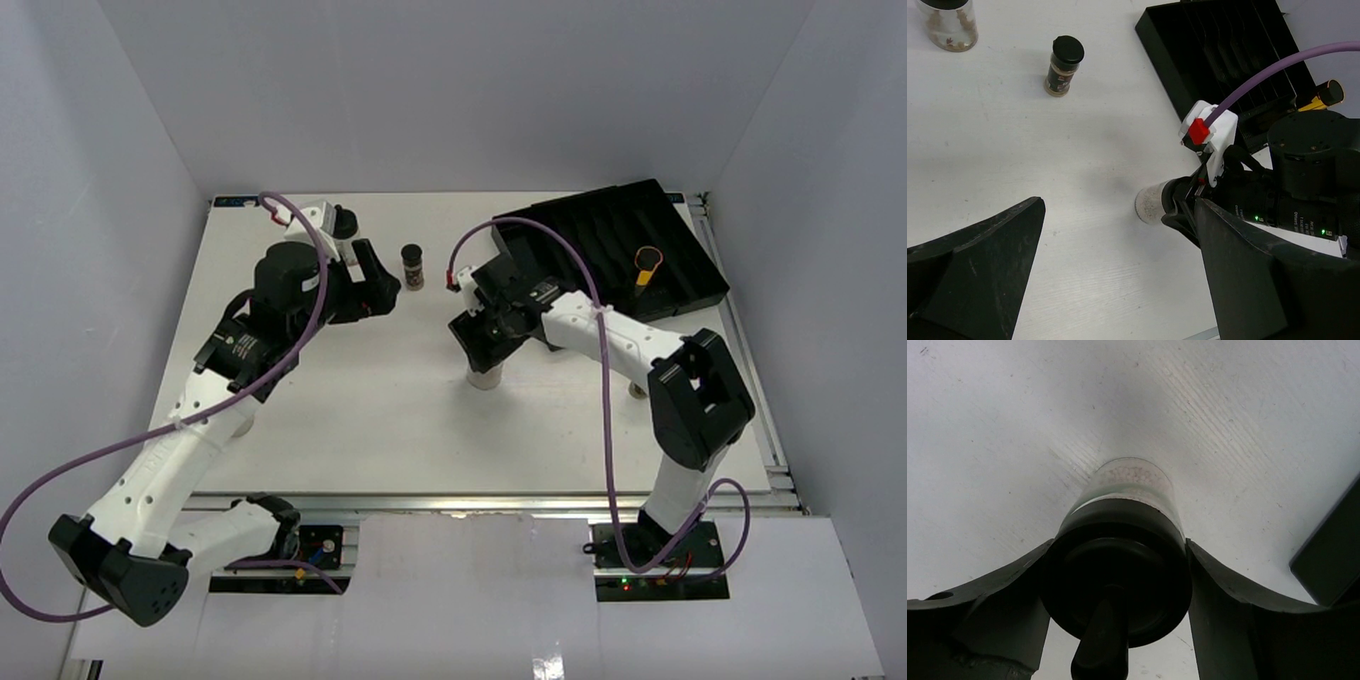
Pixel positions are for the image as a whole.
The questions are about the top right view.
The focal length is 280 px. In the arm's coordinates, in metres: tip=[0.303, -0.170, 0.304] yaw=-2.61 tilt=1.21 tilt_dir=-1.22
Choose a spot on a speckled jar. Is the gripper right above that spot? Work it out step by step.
Speckled jar: at (951, 29)
Going straight down, the gripper lands at: (1041, 234)
Error right in the image ≈ -0.146 m
Error up in the image ≈ 0.251 m
Image right, in the arm's axes = (cos(yaw), sin(yaw)) = (cos(-2.61), sin(-2.61)) = (-0.862, -0.507)
Image up, in the arm's axes = (-sin(yaw), cos(yaw)) = (0.507, -0.862)
Move = error right × image right + error up × image up = -0.146 × (-0.862, -0.507) + 0.251 × (0.507, -0.862) = (0.253, -0.142) m
Goal = tip + move = (0.303, -0.170) + (0.253, -0.142) = (0.556, -0.312) m
Distance to move = √(0.253² + (-0.142)²) = 0.290 m
Lined up (within 0.02 m)? 0.290 ≥ 0.02, so no
